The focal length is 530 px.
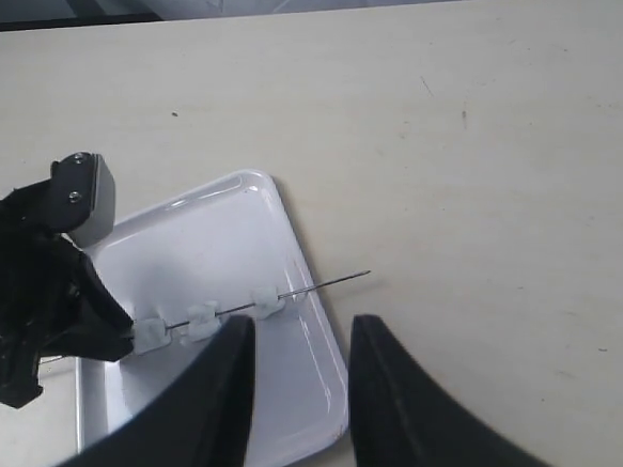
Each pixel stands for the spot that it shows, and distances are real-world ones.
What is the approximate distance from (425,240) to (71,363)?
1.002 feet

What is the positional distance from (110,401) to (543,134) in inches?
16.19

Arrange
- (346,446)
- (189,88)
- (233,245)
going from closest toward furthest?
(346,446) < (233,245) < (189,88)

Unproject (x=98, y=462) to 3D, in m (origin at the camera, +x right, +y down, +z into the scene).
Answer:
(-0.025, 0.027, 0.064)

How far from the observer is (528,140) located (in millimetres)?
449

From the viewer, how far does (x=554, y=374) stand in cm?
34.2

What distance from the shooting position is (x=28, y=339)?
29.7 cm

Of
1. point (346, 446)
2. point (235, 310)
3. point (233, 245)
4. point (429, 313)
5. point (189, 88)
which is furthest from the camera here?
point (189, 88)

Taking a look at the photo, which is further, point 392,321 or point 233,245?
point 233,245

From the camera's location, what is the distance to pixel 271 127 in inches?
21.30

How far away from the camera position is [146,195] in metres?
0.531

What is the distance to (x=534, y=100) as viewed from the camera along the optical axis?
47.2 centimetres

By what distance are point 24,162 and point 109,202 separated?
1.182 feet

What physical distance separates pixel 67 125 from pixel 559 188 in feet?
1.784

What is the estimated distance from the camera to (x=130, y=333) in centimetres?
39.6

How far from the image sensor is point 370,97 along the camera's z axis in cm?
52.9

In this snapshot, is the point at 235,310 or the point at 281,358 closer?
the point at 281,358

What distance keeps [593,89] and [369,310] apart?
282mm

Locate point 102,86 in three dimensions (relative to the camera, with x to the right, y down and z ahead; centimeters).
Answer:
(-26.7, -18.8, 66.7)

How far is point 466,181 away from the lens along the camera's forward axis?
1.450 feet

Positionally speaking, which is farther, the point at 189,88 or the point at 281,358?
the point at 189,88

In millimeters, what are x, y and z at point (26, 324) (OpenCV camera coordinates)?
(-160, 51, 299)

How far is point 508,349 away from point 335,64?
1.168 ft
